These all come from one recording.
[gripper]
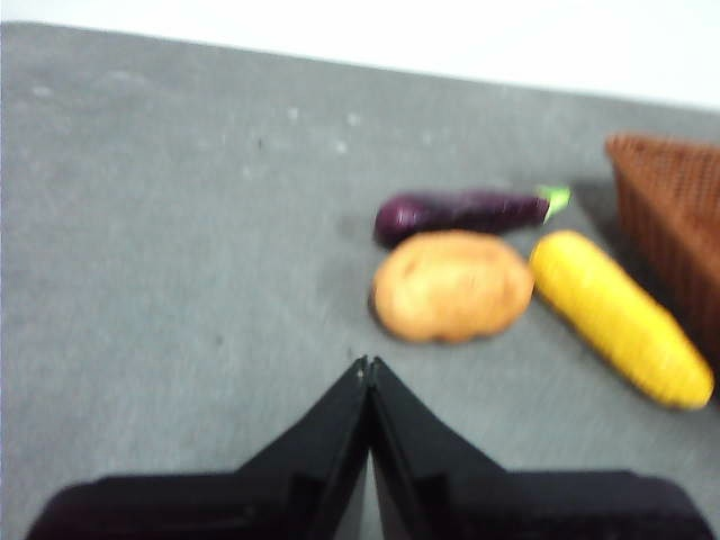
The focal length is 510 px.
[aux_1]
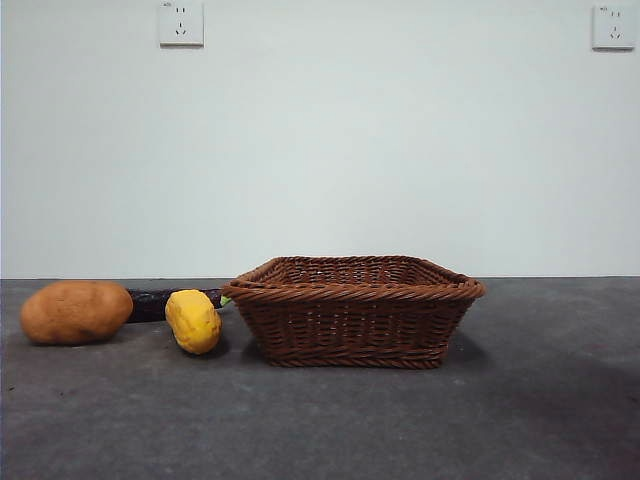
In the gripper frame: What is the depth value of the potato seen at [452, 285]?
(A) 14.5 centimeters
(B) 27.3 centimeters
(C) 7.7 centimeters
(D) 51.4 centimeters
B

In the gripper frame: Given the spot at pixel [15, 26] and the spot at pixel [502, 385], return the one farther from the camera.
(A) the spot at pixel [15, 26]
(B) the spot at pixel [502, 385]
A

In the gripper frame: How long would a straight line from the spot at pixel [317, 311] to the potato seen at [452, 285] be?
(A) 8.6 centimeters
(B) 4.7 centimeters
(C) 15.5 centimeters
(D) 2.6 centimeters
A

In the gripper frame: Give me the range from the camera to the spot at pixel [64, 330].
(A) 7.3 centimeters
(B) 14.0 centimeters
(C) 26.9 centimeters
C

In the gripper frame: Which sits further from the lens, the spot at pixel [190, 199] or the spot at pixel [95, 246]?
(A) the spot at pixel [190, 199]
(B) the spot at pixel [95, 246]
A

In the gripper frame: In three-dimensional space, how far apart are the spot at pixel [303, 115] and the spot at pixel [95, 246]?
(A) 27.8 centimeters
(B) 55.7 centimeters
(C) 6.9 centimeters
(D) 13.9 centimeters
A

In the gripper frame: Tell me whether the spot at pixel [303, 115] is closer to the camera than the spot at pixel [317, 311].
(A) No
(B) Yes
A

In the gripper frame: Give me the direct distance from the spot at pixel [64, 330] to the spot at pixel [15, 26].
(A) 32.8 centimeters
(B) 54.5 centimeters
B

